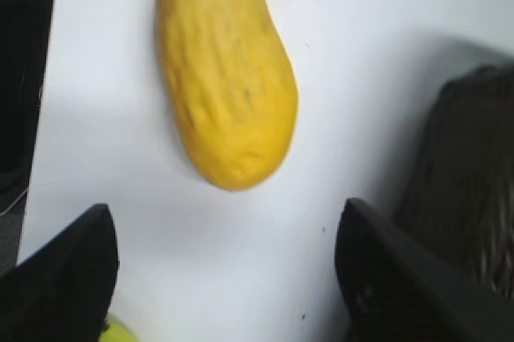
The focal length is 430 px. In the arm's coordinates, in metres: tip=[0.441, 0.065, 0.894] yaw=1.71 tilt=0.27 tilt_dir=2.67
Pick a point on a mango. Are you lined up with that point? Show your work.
Mango: at (224, 72)
Where the gripper would land: (202, 174)
Error right in the image ≈ 0.010 m
Error up in the image ≈ 0.044 m
Image right, in the arm's axes = (cos(yaw), sin(yaw)) = (cos(1.71), sin(1.71)) = (-0.139, 0.990)
Image up, in the arm's axes = (-sin(yaw), cos(yaw)) = (-0.990, -0.139)
Move = error right × image right + error up × image up = 0.010 × (-0.139, 0.990) + 0.044 × (-0.990, -0.139) = (-0.045, 0.004) m
New position = tip + move = (0.441, 0.065) + (-0.045, 0.004) = (0.396, 0.069) m
Distance to move = √((-0.045)² + 0.004²) = 0.045 m
Lined up (within 0.02 m)? 0.045 ≥ 0.02, so no
